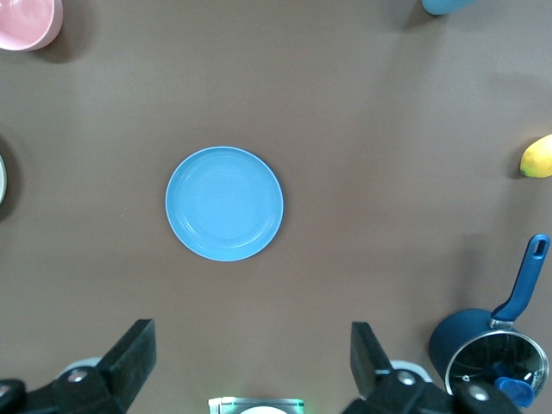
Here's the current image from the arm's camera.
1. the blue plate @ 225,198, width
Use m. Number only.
0.204
